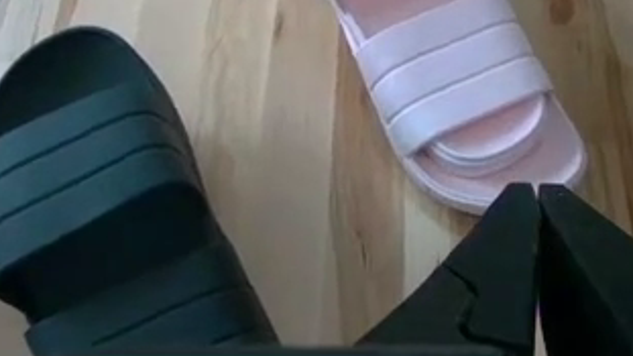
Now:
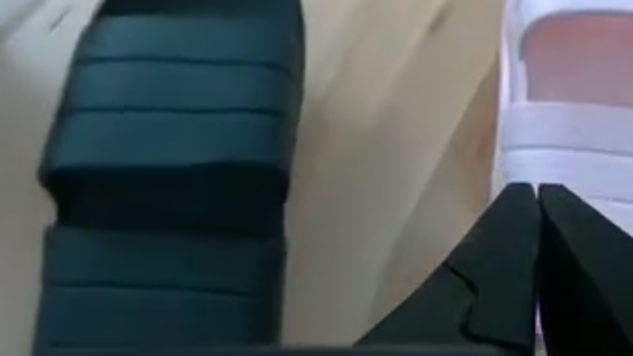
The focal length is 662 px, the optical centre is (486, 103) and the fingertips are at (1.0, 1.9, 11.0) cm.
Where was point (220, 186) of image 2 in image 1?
[142, 219]
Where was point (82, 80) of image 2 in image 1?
out of view
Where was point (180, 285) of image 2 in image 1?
[155, 314]
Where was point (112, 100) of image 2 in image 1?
[16, 203]
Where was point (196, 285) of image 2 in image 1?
[168, 307]
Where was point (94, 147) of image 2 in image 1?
[19, 242]
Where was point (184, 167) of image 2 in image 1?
[100, 218]
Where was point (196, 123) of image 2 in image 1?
[95, 183]
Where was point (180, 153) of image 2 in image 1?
[91, 210]
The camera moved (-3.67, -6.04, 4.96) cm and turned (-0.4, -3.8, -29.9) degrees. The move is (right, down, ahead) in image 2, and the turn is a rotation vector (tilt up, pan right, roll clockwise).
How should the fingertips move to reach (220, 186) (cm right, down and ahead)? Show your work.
Match in image 1: (142, 219)
Lens distortion: small
With the camera's turn undone = (142, 219) rotated by (0.4, 3.8, 29.9) degrees = (184, 41)
Parallax in y = 41 - 186 = -145 px
Pixels from centre = 41 - 103 = -62 px
Depth = (focal length * move down - pixels from centre * move ahead) / parallax = (662 * (-6.04) - (-62) * 4.96) / (-145) = (-3998.48 - (-307.52)) / (-145) = -3690.96 / (-145) = 25.5 cm
Right of the camera = (x - centre x) * depth / focal length = (220 - 486) * 25.5 / 662 = -10.2 cm
Down from the camera = (y - centre y) * depth / focal length = (186 - 103) * 25.5 / 662 = 3.2 cm
Offset = (right, down, depth) - fingertips = (-10.2, 3.2, 25.5) - (1.0, 1.9, 11.0) = (-11.2, 1.3, 14.5) cm
Would closing now pinch that exact spot? no
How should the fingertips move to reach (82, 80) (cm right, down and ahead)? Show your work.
Match in image 1: out of view, so can't triangulate
Depth: about 25.0 cm
Right of the camera = (x - centre x) * depth / focal length = (82 - 486) * 25.0 / 662 = -15.3 cm
Down from the camera = (y - centre y) * depth / focal length = (80 - 103) * 25.0 / 662 = -0.9 cm
Offset = (right, down, depth) - fingertips = (-15.3, -0.9, 25.0) - (1.0, 1.9, 11.0) = (-16.3, -2.8, 14.0) cm
Would closing now pinch that exact spot? no
